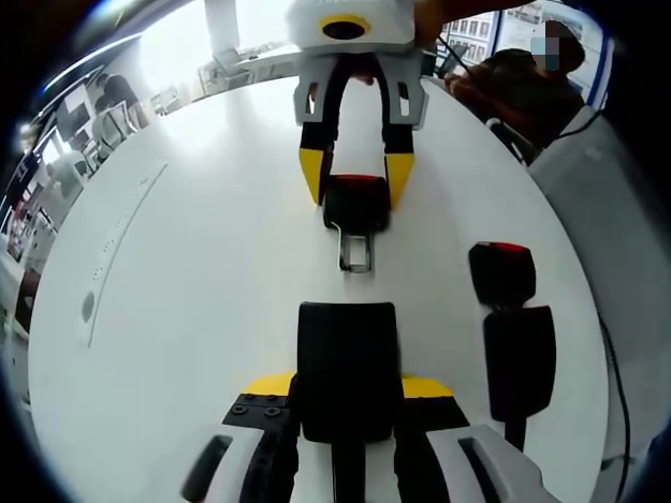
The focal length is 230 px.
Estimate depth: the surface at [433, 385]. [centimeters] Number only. 7.9
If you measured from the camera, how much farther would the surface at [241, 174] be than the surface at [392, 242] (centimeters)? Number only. 6.0
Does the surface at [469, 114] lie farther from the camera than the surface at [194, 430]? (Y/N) Y
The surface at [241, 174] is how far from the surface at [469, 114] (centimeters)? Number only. 44.2
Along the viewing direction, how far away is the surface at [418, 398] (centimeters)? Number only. 7.1
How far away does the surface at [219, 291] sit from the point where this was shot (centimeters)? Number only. 15.2
